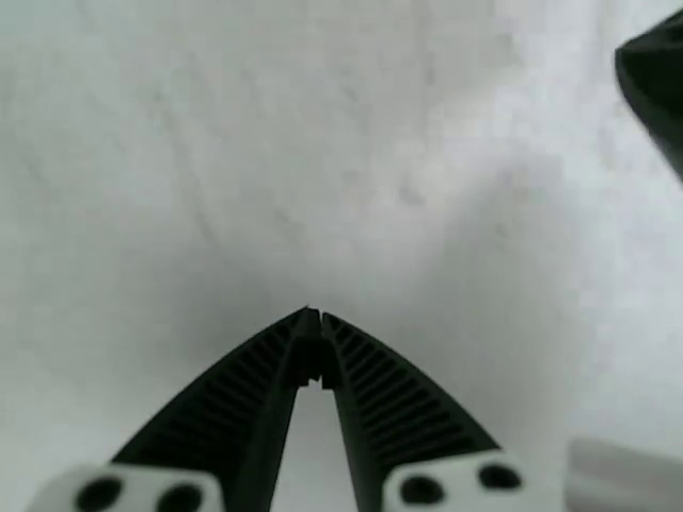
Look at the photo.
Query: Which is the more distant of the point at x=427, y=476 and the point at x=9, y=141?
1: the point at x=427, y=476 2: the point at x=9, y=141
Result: 2
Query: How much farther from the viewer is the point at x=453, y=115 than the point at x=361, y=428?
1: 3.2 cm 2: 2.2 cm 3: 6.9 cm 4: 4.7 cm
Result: 4
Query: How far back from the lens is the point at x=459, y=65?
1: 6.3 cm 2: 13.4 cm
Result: 2
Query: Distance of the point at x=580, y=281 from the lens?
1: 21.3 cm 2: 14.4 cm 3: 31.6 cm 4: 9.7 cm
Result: 2
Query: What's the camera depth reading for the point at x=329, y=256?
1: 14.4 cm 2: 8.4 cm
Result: 1
